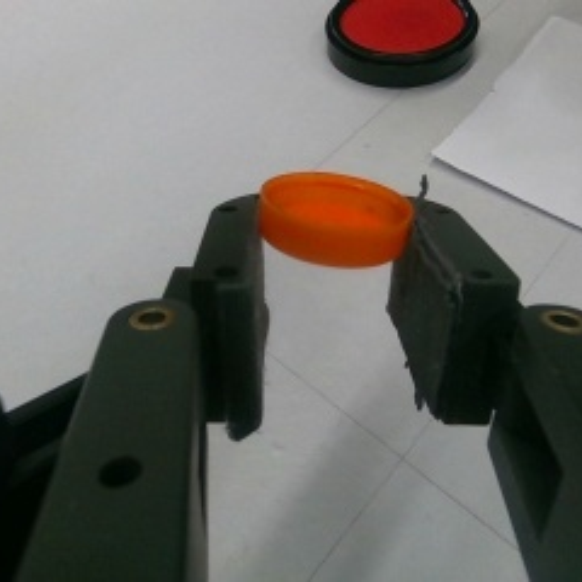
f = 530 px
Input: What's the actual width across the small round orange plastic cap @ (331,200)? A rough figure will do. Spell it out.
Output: three centimetres
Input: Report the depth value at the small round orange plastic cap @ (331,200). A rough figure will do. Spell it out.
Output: eleven centimetres
